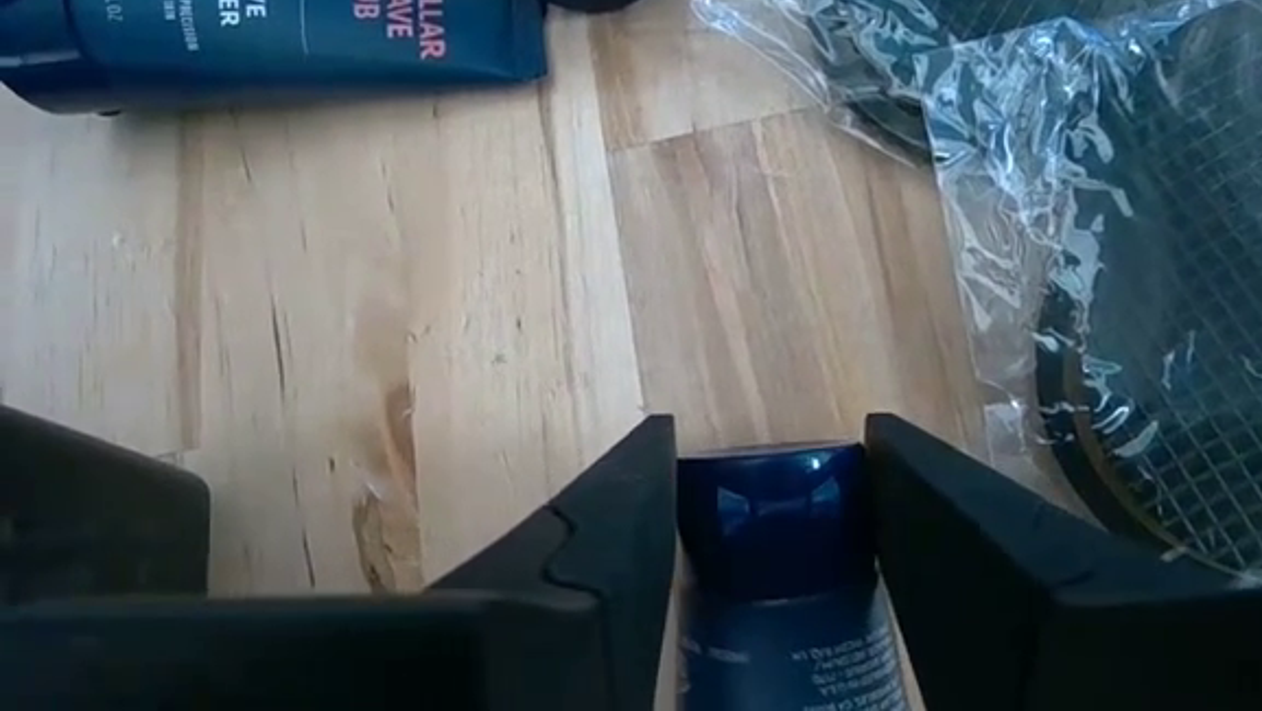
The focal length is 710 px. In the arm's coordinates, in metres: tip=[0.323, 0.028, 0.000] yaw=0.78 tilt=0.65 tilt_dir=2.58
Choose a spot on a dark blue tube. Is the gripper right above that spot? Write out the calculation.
Dark blue tube: at (770, 561)
Spot straight below the gripper: (783, 437)
Gap right in the image ~ -0.001 m
Gap up in the image ~ -0.016 m
Image right, in the arm's axes = (cos(yaw), sin(yaw)) = (cos(0.78), sin(0.78)) = (0.711, 0.703)
Image up, in the arm's axes = (-sin(yaw), cos(yaw)) = (-0.703, 0.711)
Move = gap right * image right + gap up * image up = -0.001 * (0.711, 0.703) + (-0.016) * (-0.703, 0.711) = (0.011, -0.012) m
Target = tip + move = (0.323, 0.028) + (0.011, -0.012) = (0.334, 0.016) m
Distance to move = sqrt(0.011**2 + (-0.012)**2) = 0.016 m
Lined up (within 0.02 m)? 0.016 < 0.02, so yes
